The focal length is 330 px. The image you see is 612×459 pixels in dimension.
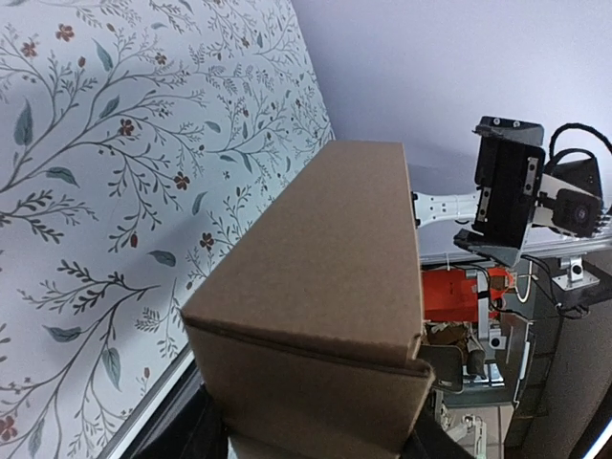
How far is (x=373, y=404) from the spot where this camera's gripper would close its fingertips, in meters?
0.040

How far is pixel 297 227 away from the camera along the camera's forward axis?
94 millimetres

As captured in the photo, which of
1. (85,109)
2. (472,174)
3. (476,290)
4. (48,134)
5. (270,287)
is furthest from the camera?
(476,290)

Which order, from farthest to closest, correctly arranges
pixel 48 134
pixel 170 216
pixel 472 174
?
pixel 472 174 > pixel 170 216 > pixel 48 134

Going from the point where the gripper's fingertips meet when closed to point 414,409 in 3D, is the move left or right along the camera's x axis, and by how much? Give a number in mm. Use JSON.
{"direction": "right", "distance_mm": 23}

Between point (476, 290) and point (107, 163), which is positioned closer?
point (107, 163)

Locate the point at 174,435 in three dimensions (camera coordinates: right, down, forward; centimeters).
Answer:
(-3.0, 4.9, 6.1)

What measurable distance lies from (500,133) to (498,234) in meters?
0.111

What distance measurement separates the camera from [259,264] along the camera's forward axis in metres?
0.078

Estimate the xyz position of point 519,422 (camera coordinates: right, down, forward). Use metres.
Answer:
(3.660, 3.339, 3.969)

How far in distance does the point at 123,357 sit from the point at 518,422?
624.3 centimetres

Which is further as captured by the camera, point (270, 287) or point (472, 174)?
point (472, 174)

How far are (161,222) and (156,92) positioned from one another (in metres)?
0.120

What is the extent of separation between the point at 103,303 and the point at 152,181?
0.357 feet

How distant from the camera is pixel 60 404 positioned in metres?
0.148

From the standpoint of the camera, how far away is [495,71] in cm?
55.8

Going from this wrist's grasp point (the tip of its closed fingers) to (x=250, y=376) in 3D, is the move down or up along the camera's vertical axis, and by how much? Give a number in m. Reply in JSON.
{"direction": "up", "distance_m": 0.021}

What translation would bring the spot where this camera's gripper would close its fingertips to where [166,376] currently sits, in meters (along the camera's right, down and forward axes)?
(-0.114, 0.074, 0.143)

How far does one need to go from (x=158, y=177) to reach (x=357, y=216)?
21.6cm

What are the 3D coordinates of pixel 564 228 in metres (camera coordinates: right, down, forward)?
(0.233, 0.003, 0.226)

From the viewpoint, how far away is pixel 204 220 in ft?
1.005

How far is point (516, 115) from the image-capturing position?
584 mm

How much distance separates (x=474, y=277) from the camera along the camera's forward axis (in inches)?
30.82

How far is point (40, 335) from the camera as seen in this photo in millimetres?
149

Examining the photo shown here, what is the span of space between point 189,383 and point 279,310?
9.90 inches

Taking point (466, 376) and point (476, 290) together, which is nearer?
point (476, 290)

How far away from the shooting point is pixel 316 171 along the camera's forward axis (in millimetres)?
140
